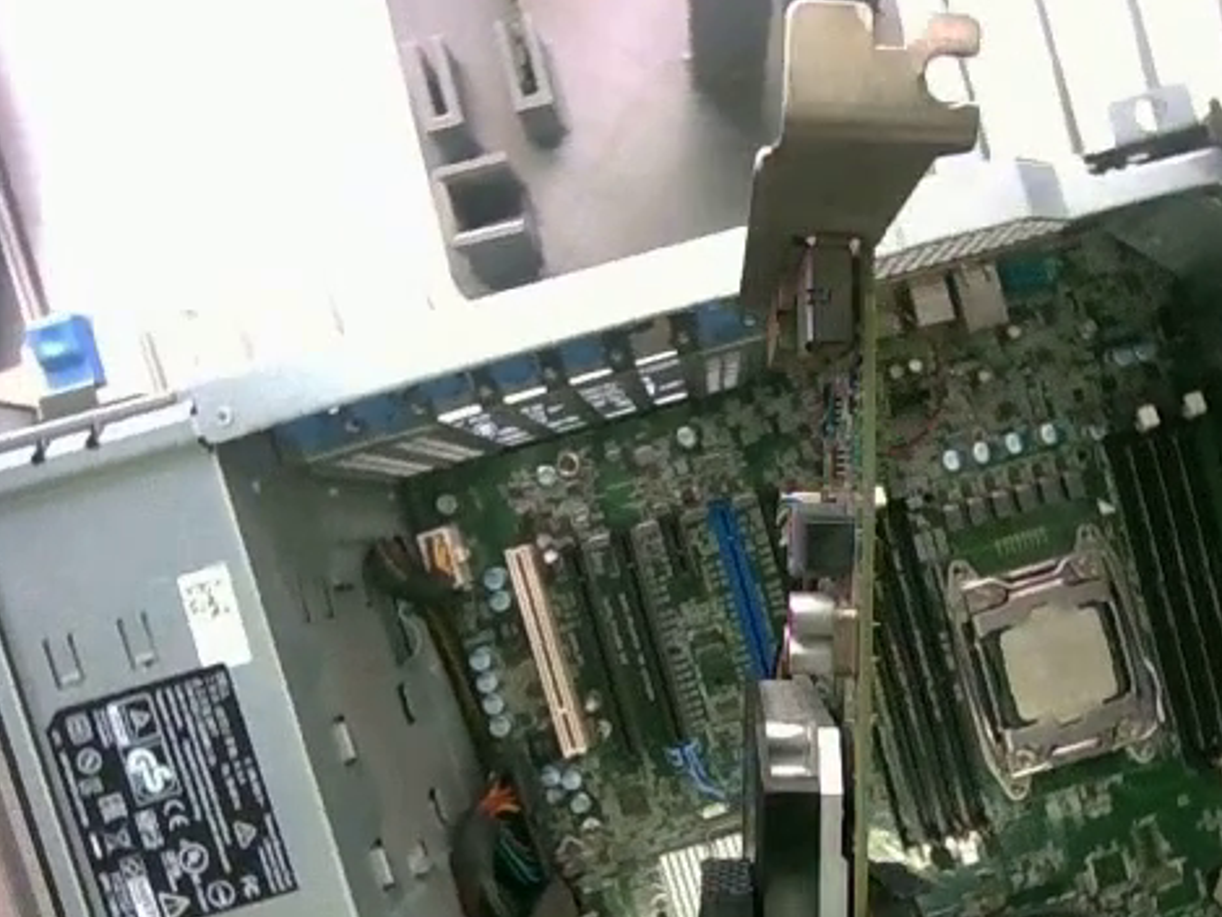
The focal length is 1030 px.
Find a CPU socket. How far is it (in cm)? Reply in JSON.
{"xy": [1048, 644], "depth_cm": 41.8}
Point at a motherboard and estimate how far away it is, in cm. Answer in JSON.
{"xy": [1087, 793], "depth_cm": 42.8}
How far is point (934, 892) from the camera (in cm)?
42.7
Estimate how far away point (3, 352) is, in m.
0.422
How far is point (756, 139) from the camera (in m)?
0.430
